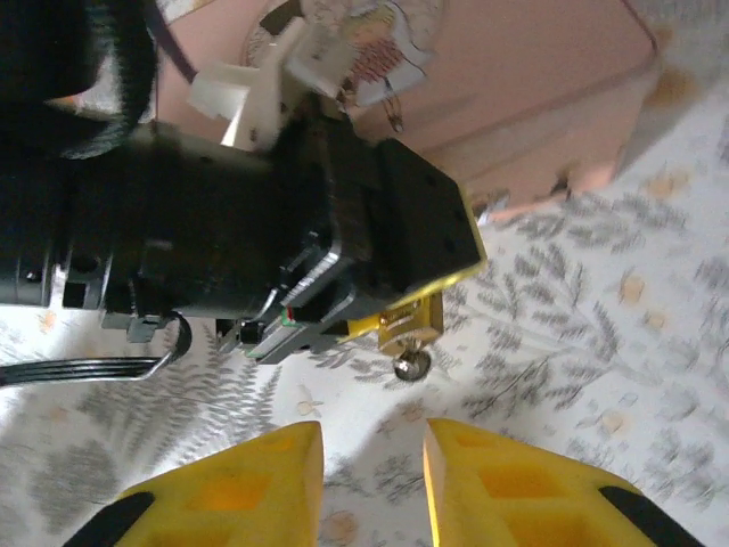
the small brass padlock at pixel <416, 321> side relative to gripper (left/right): right
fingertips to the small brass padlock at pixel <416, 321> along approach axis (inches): 3.0
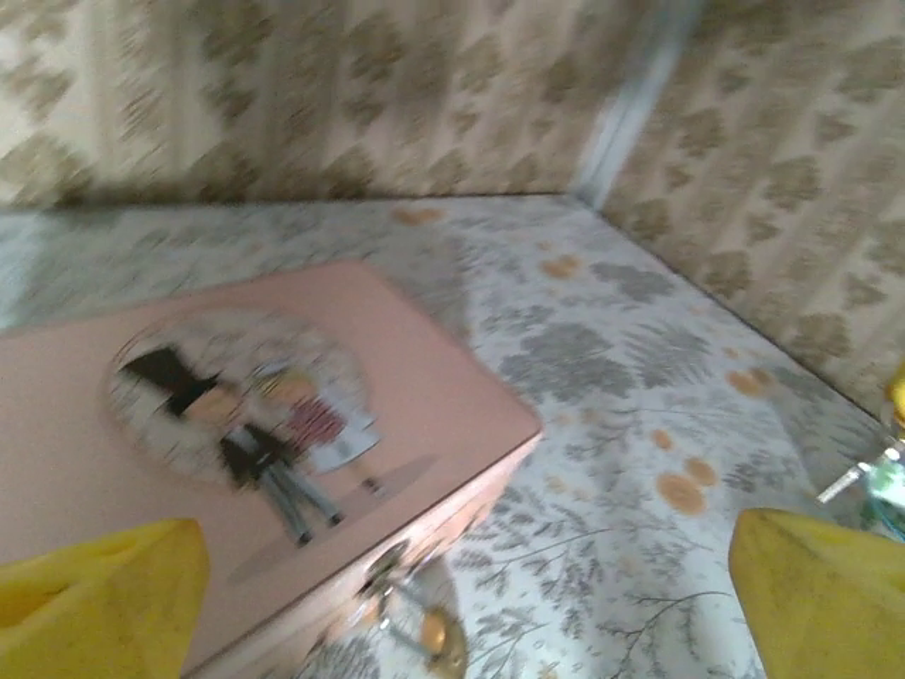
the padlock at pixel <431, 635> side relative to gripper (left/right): left
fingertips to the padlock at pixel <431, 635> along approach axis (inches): 4.1
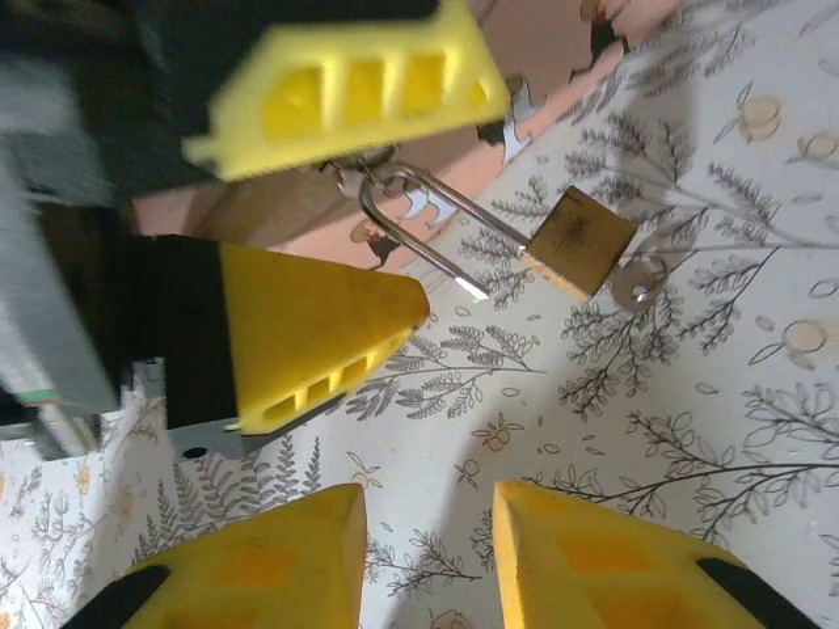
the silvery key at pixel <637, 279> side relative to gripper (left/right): right
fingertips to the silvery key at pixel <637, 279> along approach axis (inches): 3.3
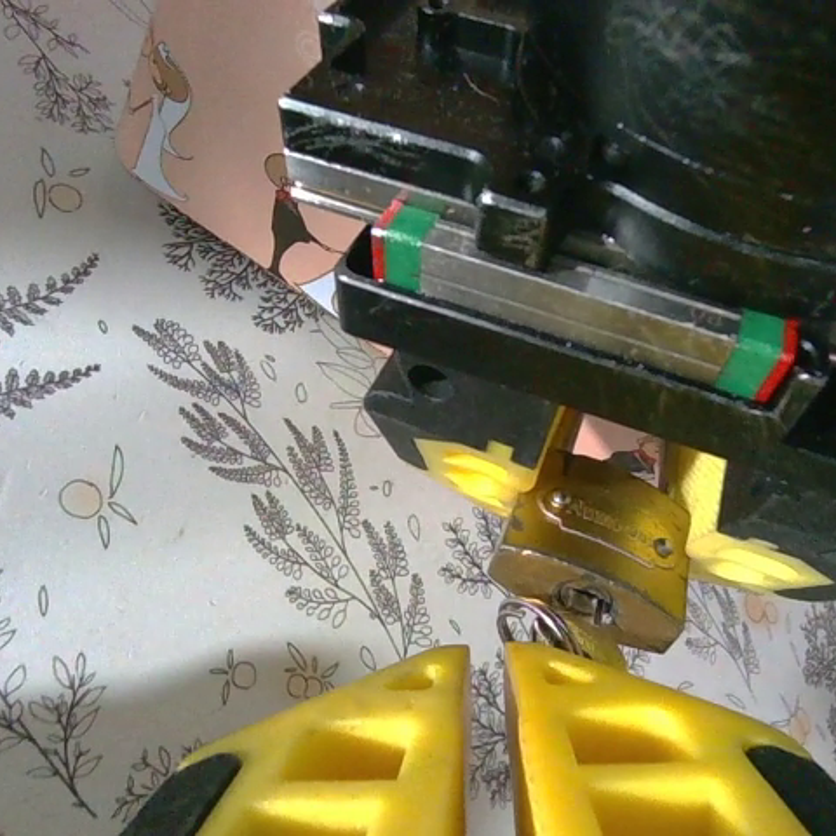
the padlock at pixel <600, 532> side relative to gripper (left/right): right
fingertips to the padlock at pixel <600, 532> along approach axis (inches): 0.6
